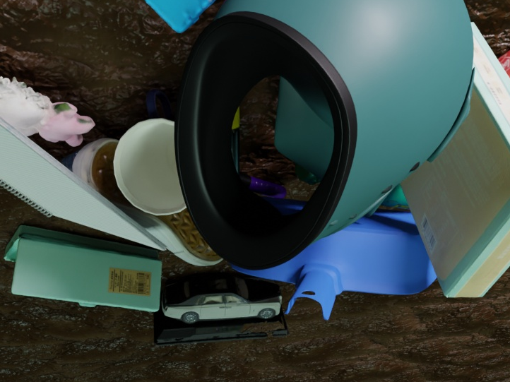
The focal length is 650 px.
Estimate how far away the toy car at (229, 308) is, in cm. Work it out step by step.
Endpoints: (153, 314), (281, 306)
Physical span: about 18.3 cm
Span in the image = sqrt((281 - 153)^2 + (314 - 306)^2) = 128 px
Distance = focal length * physical span / span in the image = 650 * 18.3 / 128 = 92.9 cm
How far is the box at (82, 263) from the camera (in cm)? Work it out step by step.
Endpoints: (4, 257), (161, 283)
Physical span: about 19.7 cm
Span in the image = sqrt((161 - 4)^2 + (283 - 257)^2) = 159 px
Distance = focal length * physical span / span in the image = 650 * 19.7 / 159 = 80.5 cm
